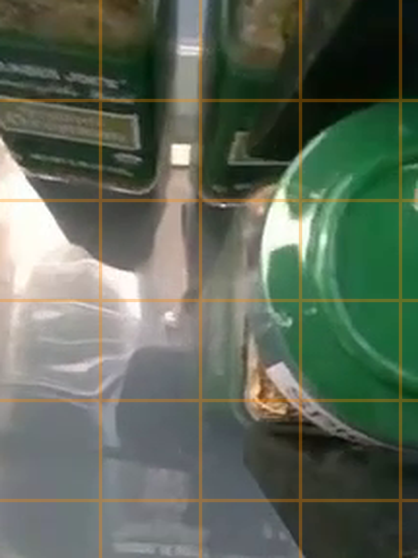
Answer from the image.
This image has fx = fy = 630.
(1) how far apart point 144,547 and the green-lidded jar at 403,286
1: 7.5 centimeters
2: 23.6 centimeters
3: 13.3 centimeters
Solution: 3
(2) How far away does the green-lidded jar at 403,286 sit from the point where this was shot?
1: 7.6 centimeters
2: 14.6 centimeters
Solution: 1
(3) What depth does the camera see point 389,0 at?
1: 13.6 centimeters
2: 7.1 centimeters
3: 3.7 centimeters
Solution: 2
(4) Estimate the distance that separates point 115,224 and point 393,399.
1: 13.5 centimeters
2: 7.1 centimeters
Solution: 1
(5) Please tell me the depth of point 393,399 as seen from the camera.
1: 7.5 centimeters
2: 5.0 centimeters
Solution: 1
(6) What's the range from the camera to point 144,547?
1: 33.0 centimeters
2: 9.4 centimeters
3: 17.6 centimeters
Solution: 3
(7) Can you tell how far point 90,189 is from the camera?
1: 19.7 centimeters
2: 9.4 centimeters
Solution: 1
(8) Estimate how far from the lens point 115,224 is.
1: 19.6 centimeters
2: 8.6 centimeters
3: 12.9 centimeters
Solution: 1
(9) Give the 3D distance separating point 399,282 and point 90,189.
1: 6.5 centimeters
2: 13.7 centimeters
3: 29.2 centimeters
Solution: 2
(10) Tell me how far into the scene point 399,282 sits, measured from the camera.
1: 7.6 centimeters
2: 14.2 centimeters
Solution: 1
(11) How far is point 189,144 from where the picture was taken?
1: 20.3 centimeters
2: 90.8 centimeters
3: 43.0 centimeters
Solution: 1
